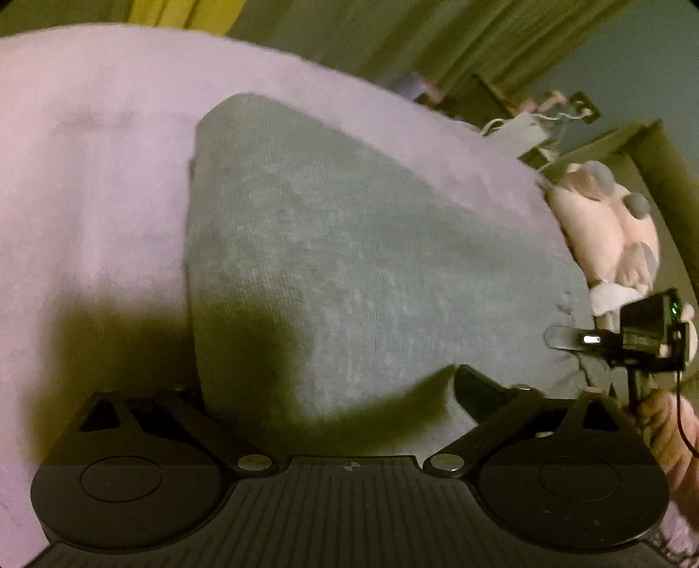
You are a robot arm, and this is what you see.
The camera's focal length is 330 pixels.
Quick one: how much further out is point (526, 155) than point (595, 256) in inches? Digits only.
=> 21.9
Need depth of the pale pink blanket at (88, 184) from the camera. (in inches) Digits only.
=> 4.9
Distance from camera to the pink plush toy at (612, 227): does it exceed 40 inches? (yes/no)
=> No
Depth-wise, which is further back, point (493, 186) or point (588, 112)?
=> point (588, 112)
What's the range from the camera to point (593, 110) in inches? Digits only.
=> 42.7
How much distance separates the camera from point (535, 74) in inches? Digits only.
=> 46.6
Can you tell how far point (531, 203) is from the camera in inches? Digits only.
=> 21.6
